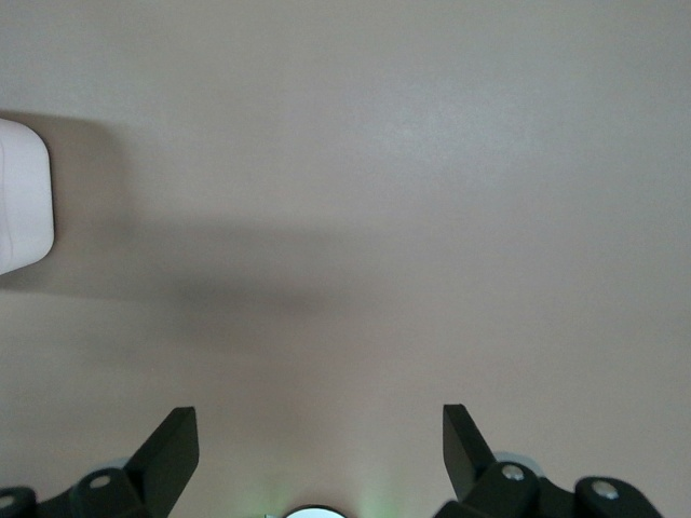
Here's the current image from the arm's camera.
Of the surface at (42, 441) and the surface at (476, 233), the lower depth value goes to the surface at (476, 233).
